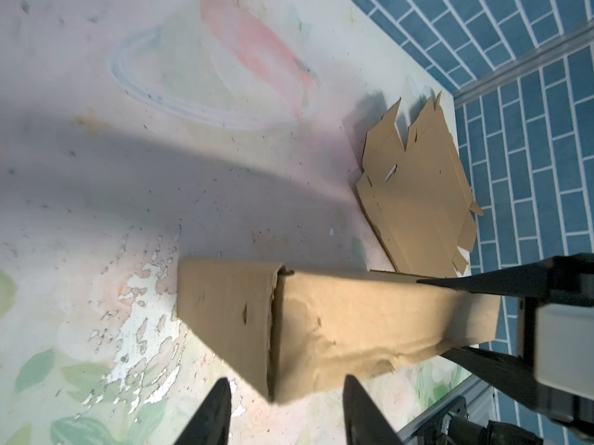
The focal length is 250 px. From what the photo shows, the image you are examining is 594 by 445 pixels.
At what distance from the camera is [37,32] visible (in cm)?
19.4

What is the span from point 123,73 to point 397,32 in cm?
60.4

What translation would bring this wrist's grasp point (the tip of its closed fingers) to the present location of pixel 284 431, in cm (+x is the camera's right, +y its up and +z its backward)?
(-0.9, -16.7, -18.1)

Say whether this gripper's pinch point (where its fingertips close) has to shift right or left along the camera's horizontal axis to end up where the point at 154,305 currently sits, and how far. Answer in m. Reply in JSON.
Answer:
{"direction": "left", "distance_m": 0.121}

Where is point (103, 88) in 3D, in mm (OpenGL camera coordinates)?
(-168, 108, -216)

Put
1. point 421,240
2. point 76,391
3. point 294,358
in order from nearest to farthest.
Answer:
point 294,358, point 76,391, point 421,240

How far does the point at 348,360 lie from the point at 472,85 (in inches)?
36.93

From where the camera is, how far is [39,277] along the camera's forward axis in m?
0.17

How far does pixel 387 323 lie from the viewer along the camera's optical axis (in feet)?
0.47

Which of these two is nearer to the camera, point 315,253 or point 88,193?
point 88,193

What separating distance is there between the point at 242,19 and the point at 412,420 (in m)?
0.64

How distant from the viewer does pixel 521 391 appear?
158 mm

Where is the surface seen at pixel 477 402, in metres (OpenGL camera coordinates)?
(0.450, -0.420, -0.615)

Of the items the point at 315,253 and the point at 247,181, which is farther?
the point at 315,253

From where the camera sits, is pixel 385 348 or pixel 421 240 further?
pixel 421 240

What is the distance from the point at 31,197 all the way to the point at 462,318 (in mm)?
344

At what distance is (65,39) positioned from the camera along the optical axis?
20.5 centimetres

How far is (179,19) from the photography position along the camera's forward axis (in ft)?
0.89

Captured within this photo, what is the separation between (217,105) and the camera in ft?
0.93

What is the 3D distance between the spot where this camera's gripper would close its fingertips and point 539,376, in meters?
0.17

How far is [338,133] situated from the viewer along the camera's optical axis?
41.3 cm

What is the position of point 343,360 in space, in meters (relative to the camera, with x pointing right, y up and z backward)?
(0.022, -0.062, -0.116)

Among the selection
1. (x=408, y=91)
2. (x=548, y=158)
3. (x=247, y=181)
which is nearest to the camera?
(x=247, y=181)

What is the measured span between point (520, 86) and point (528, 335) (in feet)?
2.63

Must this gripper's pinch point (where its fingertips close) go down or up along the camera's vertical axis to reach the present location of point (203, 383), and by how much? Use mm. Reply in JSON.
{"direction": "down", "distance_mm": 87}

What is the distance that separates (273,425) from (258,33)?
1.465 ft

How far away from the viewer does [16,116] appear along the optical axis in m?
0.18
